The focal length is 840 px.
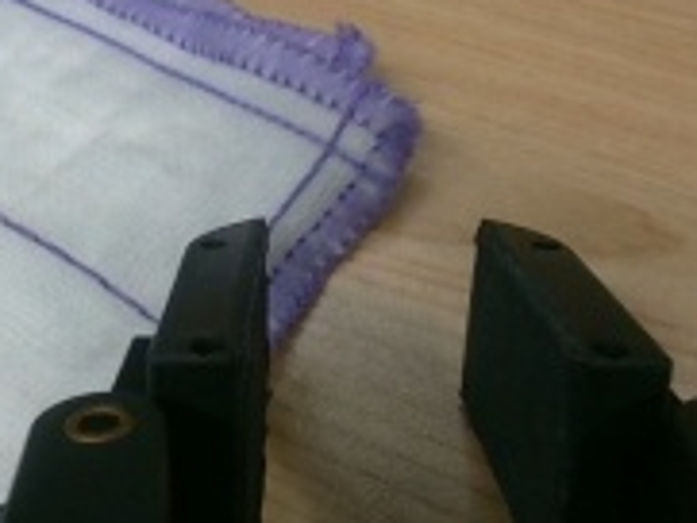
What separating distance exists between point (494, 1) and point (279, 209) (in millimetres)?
55

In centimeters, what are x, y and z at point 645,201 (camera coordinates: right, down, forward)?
(4.2, -0.9, 12.4)

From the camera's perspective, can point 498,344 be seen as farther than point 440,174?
No

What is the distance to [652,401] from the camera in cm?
6.9

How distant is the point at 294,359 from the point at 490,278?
0.038 m

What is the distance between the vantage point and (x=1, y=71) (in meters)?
0.145

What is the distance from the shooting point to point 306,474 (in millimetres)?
108

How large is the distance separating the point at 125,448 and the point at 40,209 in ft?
0.243

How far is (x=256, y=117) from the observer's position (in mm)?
134

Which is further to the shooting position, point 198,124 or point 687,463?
point 198,124

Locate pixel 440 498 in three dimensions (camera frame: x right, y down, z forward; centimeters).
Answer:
(1.1, 2.9, 10.5)

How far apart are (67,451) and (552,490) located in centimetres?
4.0

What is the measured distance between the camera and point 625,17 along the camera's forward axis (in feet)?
0.464

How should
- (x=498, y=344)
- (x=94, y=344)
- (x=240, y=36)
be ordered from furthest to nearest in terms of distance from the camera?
(x=240, y=36), (x=94, y=344), (x=498, y=344)

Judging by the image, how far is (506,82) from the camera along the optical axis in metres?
0.136

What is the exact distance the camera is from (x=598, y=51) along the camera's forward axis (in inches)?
5.44

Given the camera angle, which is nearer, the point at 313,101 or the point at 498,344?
the point at 498,344

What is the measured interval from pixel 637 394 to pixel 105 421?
0.145ft

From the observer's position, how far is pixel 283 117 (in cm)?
13.4

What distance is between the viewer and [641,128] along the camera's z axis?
13.0 cm

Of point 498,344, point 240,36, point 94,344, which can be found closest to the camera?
point 498,344

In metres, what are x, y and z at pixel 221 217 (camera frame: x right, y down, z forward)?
(-0.019, -0.007, 0.126)

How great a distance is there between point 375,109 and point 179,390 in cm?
7.1
